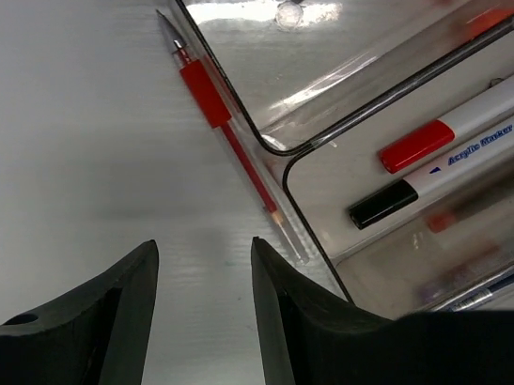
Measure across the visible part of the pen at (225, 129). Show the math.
True span ≈ 13.5 cm
Edge pixels: (160, 12), (294, 254)
Span in the image = √((294 - 160)² + (254 - 12)²) = 277 px
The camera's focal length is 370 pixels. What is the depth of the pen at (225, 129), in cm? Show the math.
Depth = focal length × true span / span in the image = 370 × 13.5 / 277 = 18.0 cm
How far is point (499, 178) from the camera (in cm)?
18.8
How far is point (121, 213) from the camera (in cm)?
18.6
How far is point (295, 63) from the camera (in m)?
0.171
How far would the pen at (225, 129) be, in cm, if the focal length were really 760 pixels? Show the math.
Depth = focal length × true span / span in the image = 760 × 13.5 / 277 = 37.0 cm
